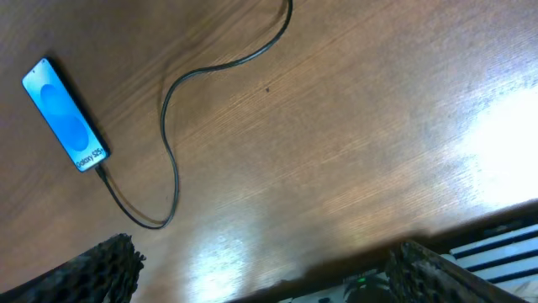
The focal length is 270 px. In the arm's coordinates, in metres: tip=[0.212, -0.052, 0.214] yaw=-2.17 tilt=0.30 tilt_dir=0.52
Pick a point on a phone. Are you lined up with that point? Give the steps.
Phone: pixel (81, 140)
Spot straight below the gripper: (322, 125)
Error right in the image ≈ -0.347 m
Error up in the image ≈ -0.043 m
Image right, in the arm's axes = (cos(yaw), sin(yaw)) = (cos(-2.17), sin(-2.17)) = (-0.564, -0.826)
Image up, in the arm's axes = (-sin(yaw), cos(yaw)) = (0.826, -0.564)
Move = error right × image right + error up × image up = -0.347 × (-0.564, -0.826) + (-0.043) × (0.826, -0.564) = (0.160, 0.311) m
Goal = tip + move = (0.212, -0.052) + (0.160, 0.311) = (0.372, 0.259) m
Length of the move = √(0.160² + 0.311²) = 0.350 m
Lined up (within 0.02 m)? 0.350 ≥ 0.02, so no
